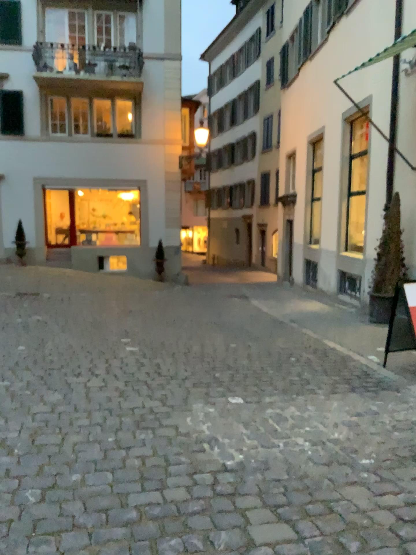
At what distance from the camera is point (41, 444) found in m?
2.85

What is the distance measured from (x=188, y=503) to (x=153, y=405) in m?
1.33

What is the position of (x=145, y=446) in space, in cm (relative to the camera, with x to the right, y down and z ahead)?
(-38, 109, 289)

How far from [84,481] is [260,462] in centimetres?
103

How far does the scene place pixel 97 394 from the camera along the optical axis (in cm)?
378

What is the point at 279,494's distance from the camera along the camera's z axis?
2.45 m

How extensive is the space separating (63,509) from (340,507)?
53.8 inches

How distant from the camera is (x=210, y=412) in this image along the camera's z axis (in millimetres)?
3545

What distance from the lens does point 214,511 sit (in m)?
2.26

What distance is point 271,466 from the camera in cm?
276

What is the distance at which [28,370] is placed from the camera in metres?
4.30

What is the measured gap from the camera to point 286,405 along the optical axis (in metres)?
3.83

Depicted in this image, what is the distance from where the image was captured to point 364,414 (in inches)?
149

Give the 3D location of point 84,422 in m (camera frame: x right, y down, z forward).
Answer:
(-0.84, 1.04, 3.20)

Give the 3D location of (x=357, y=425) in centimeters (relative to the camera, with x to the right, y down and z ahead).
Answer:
(114, 117, 355)
